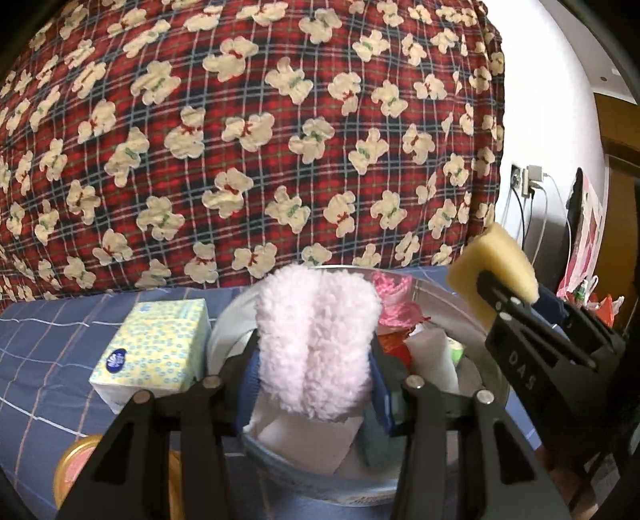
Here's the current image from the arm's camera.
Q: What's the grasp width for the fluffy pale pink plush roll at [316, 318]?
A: 48 millimeters
